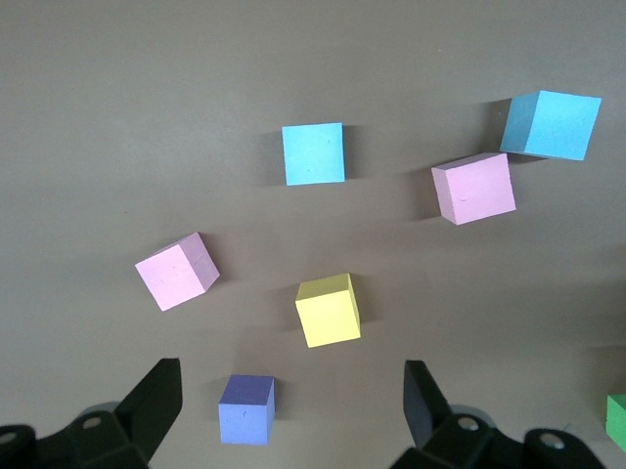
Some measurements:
Which image half, right or left, should the arm drop a lid in so it shares a side with the light blue block near (549, 122)? Answer: right
Would shifting the pink block near (179, 273) a little to the right in the picture bring it closer to the yellow block near (325, 300) there? Answer: yes
To bring the pink block near (179, 273) and the gripper together by moving only the pink block near (179, 273), which way should it go in the camera view: left or right? Answer: right
To decrease the gap between the yellow block near (325, 300) and the light blue block near (549, 122) by moving only the yellow block near (325, 300), do I sweep it right or left in the image? Answer: right
Were the photo printed and hung upside down on a wall, which of the pink block near (179, 273) or the light blue block near (549, 122) would be seen nearer the ceiling? Answer: the pink block
